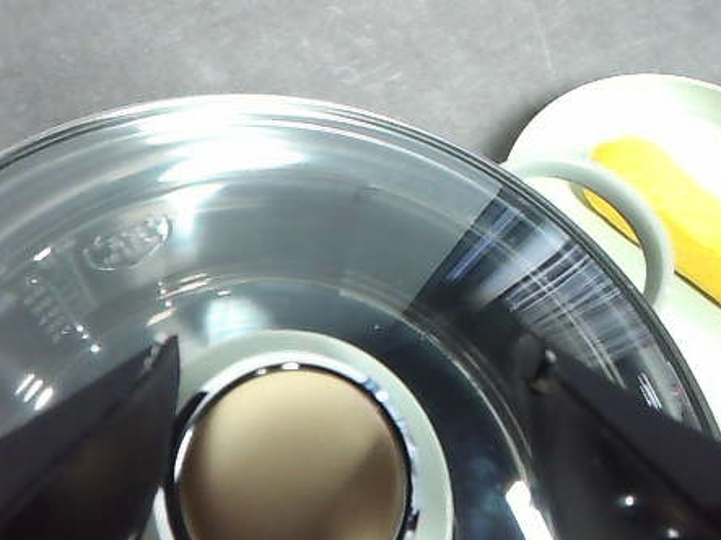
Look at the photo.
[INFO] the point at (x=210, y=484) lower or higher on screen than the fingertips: lower
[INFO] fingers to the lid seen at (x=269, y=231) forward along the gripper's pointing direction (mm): 103
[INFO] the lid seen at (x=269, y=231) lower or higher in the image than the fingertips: higher
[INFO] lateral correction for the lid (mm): 25 left
